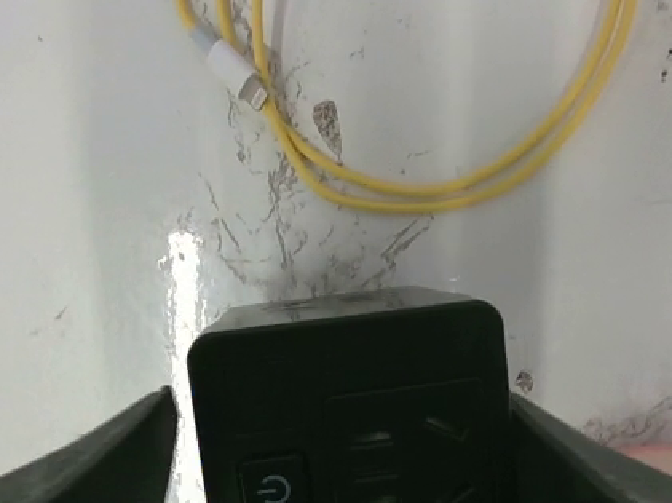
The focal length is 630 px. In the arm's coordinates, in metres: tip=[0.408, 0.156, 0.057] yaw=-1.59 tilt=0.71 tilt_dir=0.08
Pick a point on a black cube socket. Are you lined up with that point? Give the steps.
Black cube socket: pixel (353, 479)
Where the gripper would land if lowered straight down: (333, 407)
Error right in the image: about 0.007 m
Error up in the image: about -0.004 m
Image right, in the arm's axes = (cos(yaw), sin(yaw)) = (cos(-1.59), sin(-1.59)) = (-0.019, -1.000)
Image up, in the arm's axes = (-sin(yaw), cos(yaw)) = (1.000, -0.019)
Move = error right * image right + error up * image up = 0.007 * (-0.019, -1.000) + (-0.004) * (1.000, -0.019) = (-0.004, -0.007) m
New position = tip + move = (0.408, 0.156) + (-0.004, -0.007) = (0.404, 0.149) m
Length of the move = sqrt((-0.004)^2 + (-0.007)^2) = 0.008 m
Lined up (within 0.02 m)? 0.008 < 0.02, so yes
